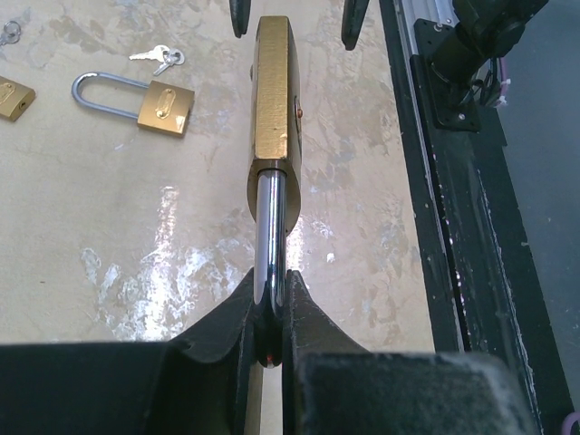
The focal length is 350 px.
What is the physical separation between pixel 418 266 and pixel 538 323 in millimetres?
154

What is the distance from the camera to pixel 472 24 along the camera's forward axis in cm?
41.3

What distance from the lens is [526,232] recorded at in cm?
43.8

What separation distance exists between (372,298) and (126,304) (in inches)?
9.06

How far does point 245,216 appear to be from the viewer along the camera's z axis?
354 mm

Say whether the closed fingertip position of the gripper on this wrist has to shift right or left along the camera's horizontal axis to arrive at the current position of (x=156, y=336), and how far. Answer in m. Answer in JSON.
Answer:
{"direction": "left", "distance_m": 0.108}

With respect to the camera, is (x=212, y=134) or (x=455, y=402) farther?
(x=212, y=134)

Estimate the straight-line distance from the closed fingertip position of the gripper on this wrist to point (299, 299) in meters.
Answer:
0.045

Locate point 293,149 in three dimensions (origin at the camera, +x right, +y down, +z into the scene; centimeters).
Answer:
(-0.1, -2.1, 10.3)

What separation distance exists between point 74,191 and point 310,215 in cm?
22.5

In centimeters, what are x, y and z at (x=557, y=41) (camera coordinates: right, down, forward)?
(47.1, -32.2, 62.9)

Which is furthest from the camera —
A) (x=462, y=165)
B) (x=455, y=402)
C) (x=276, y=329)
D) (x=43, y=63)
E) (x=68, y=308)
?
(x=462, y=165)

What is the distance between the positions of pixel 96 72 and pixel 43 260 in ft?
0.662

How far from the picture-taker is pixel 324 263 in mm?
359

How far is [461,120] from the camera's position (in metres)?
0.477

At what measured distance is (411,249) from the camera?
39.2 centimetres

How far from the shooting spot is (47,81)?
0.350 m

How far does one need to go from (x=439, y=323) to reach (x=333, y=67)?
0.341 metres

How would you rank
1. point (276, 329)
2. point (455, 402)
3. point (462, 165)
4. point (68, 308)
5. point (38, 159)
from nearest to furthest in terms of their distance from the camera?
point (455, 402)
point (276, 329)
point (68, 308)
point (38, 159)
point (462, 165)

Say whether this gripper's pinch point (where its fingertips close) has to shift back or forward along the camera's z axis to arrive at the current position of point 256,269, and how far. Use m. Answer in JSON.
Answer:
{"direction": "back", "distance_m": 0.049}

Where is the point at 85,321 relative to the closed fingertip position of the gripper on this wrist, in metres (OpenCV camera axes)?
(-0.162, 0.057, 0.135)

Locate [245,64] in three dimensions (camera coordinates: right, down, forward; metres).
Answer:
(-0.062, -0.189, 0.427)

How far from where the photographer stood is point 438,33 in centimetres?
53.8

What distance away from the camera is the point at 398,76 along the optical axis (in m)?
0.496

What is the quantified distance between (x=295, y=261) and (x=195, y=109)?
199 millimetres

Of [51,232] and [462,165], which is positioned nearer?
[51,232]

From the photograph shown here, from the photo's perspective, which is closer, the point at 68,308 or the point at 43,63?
the point at 68,308
